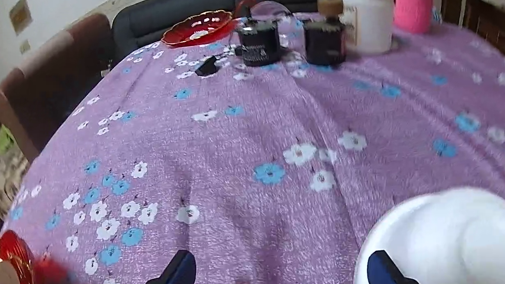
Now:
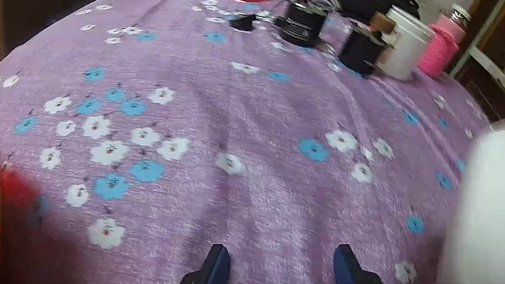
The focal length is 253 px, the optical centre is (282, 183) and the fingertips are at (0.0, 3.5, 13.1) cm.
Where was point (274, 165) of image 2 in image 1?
[226, 205]
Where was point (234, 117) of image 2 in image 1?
[195, 168]
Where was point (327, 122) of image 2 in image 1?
[285, 138]
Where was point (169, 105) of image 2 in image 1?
[145, 176]
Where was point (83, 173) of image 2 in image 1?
[93, 249]
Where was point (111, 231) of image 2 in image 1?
out of view
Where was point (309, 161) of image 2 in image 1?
[264, 187]
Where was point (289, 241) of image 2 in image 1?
[241, 273]
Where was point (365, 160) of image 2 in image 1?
[325, 165]
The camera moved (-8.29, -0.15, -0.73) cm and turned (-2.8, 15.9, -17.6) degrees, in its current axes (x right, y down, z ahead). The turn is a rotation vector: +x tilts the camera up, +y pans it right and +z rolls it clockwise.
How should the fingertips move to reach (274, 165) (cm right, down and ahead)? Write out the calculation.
In image 1: (226, 205)
Lens distortion: small
With the camera's turn undone = (226, 205) rotated by (2.8, -15.9, 17.6) degrees = (144, 163)
Parallax in x = 144 - 274 = -130 px
Pixels from centre = 144 - 282 = -138 px
Depth = (focal length * move right - pixels from centre * move ahead) / parallax = (253 * (-8.29) - (-138) * (-0.73)) / (-130) = (-2097.37 - 100.74) / (-130) = -2198.11 / (-130) = 16.9 cm
Right of the camera = (x - centre x) * depth / focal length = (274 - 282) * 16.9 / 253 = -0.5 cm
Down from the camera = (y - centre y) * depth / focal length = (165 - 183) * 16.9 / 253 = -1.2 cm
From the fingertips = (right, down, depth) - fingertips = (-0.5, -1.2, 16.9) - (0.0, 3.5, 13.1) = (-0.5, -4.7, 3.8) cm
Between the fingers? no
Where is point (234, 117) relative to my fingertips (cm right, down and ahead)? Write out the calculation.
In image 1: (195, 168)
Lens distortion: small
With the camera's turn undone = (195, 168) rotated by (2.8, -15.9, 17.6) degrees = (119, 111)
Parallax in x = 119 - 234 = -115 px
Pixels from centre = 119 - 282 = -163 px
Depth = (focal length * move right - pixels from centre * move ahead) / parallax = (253 * (-8.29) - (-163) * (-0.73)) / (-115) = (-2097.37 - 118.99) / (-115) = -2216.36 / (-115) = 19.3 cm
Right of the camera ~ -3.8 cm
Down from the camera ~ -5.2 cm
From the fingertips = (right, down, depth) - fingertips = (-3.8, -5.2, 19.3) - (0.0, 3.5, 13.1) = (-3.8, -8.7, 6.2) cm
Between the fingers? no
